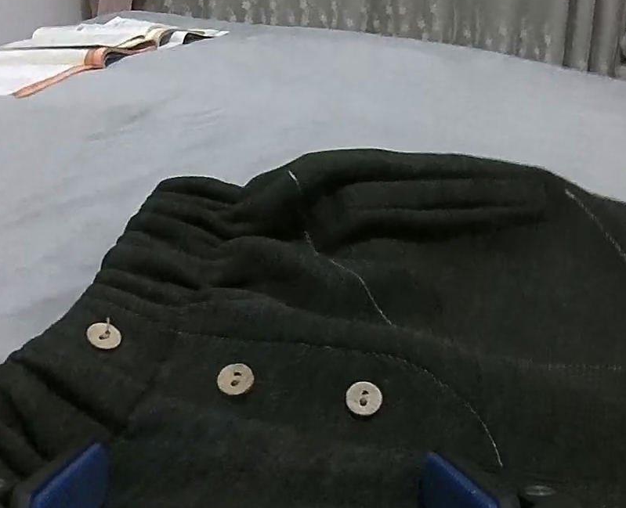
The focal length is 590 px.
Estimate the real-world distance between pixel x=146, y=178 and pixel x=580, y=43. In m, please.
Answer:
2.182 m
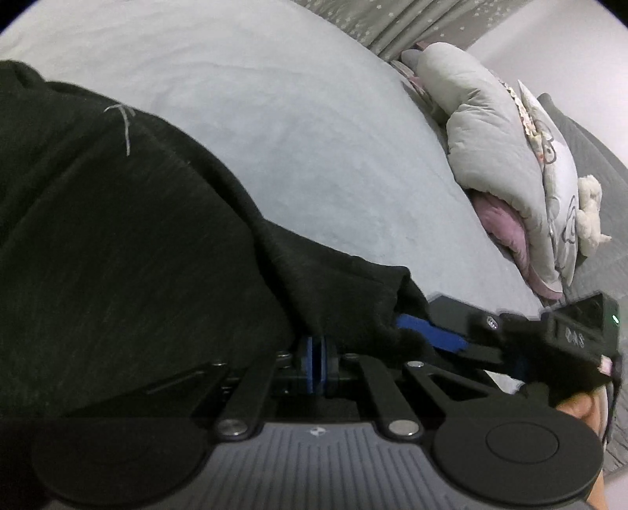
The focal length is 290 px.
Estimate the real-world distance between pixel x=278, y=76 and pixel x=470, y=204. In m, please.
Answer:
0.507 m
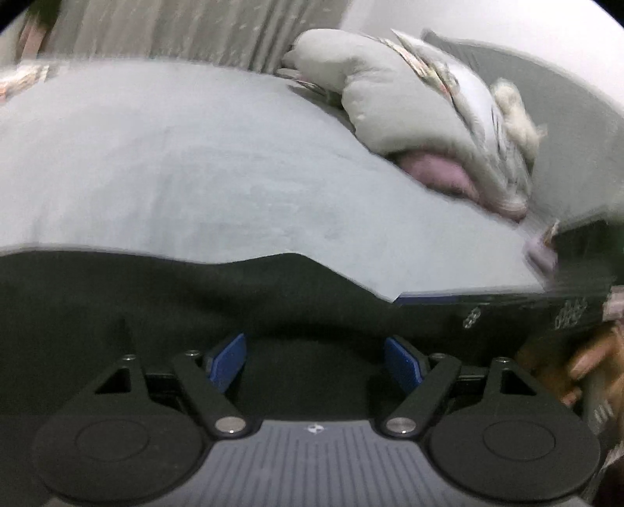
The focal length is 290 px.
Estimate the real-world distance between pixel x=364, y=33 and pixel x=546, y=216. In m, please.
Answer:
2.123 m
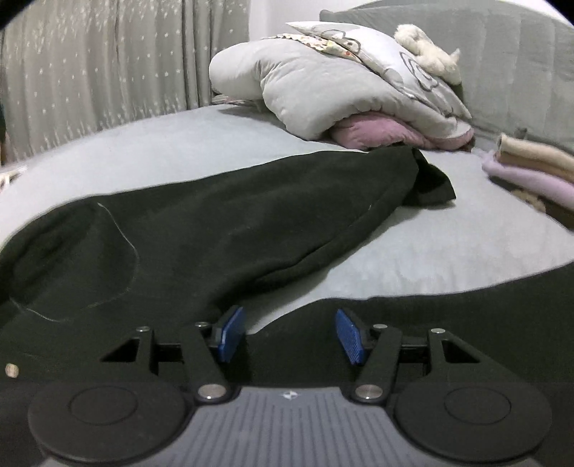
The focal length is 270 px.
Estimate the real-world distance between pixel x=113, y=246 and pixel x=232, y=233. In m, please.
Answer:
0.120 m
